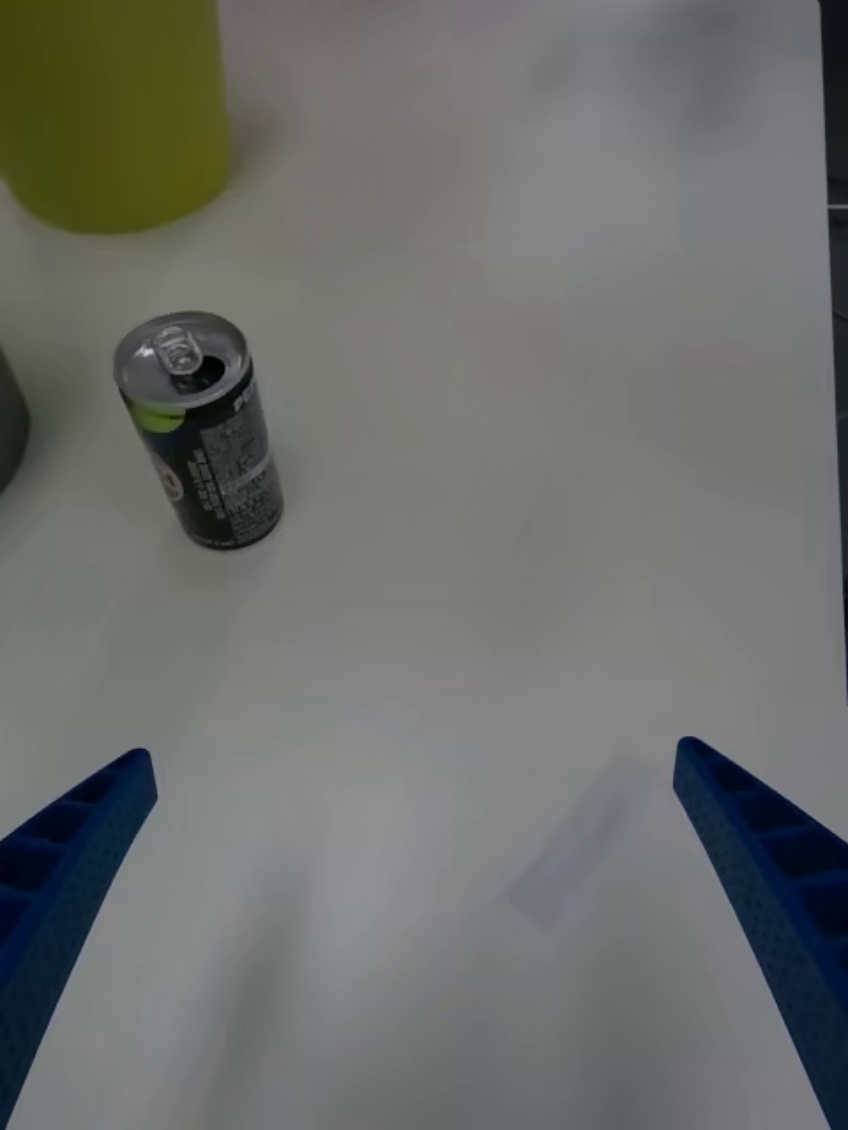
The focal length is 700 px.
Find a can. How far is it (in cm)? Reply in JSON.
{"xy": [205, 433], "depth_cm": 26.8}
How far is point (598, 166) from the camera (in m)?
0.514
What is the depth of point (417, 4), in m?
0.635
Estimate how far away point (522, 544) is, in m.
0.350
